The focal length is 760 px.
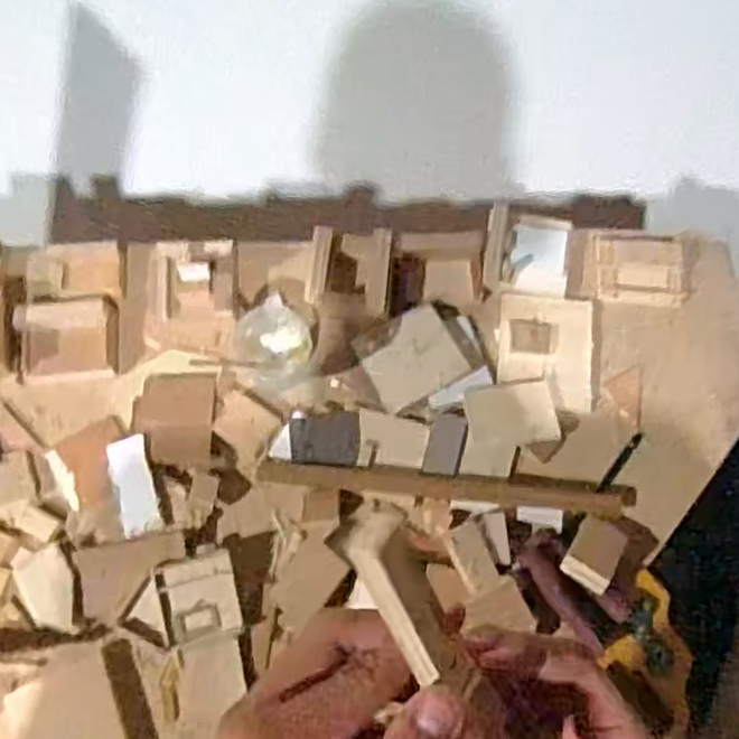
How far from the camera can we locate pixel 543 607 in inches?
24.68

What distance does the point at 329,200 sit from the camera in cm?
123.0

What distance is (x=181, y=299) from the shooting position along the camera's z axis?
717mm

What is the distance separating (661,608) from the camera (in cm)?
64.7

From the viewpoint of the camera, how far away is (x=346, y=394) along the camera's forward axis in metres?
0.72

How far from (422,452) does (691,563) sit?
0.25m

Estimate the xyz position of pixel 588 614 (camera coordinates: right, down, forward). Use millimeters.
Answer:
(180, 201, 628)

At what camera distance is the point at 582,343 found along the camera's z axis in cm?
73.5

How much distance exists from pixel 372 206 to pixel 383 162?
0.07 m

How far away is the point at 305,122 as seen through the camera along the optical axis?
1195mm

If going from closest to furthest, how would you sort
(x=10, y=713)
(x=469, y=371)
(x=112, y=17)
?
(x=10, y=713)
(x=469, y=371)
(x=112, y=17)

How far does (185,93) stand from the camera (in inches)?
46.49

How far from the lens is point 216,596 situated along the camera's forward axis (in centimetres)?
62.3

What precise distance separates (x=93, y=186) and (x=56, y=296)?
571 millimetres

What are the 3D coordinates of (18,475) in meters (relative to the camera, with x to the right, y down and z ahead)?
(-0.309, 0.093, 0.673)

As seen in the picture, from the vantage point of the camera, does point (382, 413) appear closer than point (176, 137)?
Yes

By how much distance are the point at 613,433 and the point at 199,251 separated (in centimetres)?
42.8

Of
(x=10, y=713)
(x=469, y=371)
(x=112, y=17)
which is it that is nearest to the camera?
(x=10, y=713)

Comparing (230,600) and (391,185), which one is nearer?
(230,600)

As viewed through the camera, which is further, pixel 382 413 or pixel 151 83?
pixel 151 83

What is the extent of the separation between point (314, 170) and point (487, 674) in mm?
1035

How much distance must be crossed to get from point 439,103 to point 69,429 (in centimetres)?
76.4

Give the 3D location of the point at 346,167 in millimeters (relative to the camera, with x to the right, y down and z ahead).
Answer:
(-36, -318, 1205)
